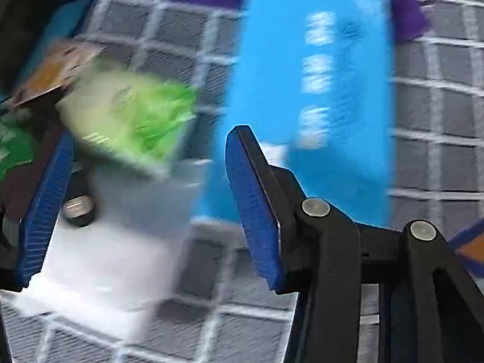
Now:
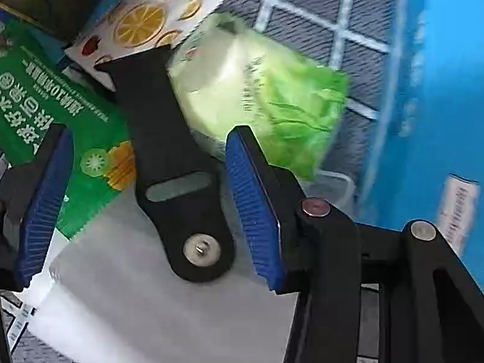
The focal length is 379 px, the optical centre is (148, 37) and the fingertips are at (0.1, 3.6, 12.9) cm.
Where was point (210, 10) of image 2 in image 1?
[92, 58]
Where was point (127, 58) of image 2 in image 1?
[36, 99]
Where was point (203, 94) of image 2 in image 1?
[84, 116]
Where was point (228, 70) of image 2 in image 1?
[101, 97]
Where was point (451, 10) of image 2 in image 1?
[269, 21]
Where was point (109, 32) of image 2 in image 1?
[30, 85]
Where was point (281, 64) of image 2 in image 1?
[144, 88]
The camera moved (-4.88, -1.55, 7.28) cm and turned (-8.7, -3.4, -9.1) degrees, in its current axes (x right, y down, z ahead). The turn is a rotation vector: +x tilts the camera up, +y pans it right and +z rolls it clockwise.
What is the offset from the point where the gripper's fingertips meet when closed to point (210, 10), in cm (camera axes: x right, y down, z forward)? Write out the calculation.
Same point in image 1: (92, 58)
Lens distortion: small
With the camera's turn undone = (92, 58) rotated by (8.7, 3.4, 9.1) degrees = (117, -7)
Disparity in x = 117 - 210 = -93 px
Pixels from centre = 117 - 148 = -31 px
Depth = (focal length * move right - pixels from centre * move ahead) / disparity = (379 * (-4.88) - (-31) * 7.28) / (-93) = (-1849.52 - (-225.68)) / (-93) = -1623.84 / (-93) = 17.5 cm
Right of the camera = (x - centre x) * depth / focal length = (210 - 148) * 17.5 / 379 = 2.9 cm
Down from the camera = (y - centre y) * depth / focal length = (10 - 37) * 17.5 / 379 = -1.2 cm
From the fingertips = (right, down, depth) - fingertips = (2.9, -1.2, 17.5) - (0.1, 3.6, 12.9) = (2.8, -4.8, 4.6) cm
Is that point where the fingertips would close? no
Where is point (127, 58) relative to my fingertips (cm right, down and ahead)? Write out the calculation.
Same point in image 1: (36, 99)
Lens distortion: too large to triangulate
Estimated depth ~ 15.4 cm
Right of the camera = (x - centre x) * depth / focal length = (127 - 148) * 15.4 / 379 = -0.9 cm
Down from the camera = (y - centre y) * depth / focal length = (58 - 37) * 15.4 / 379 = 0.9 cm
From the fingertips = (right, down, depth) - fingertips = (-0.9, 0.9, 15.4) - (0.1, 3.6, 12.9) = (-1.0, -2.7, 2.5) cm
Is that point where the fingertips would close? no
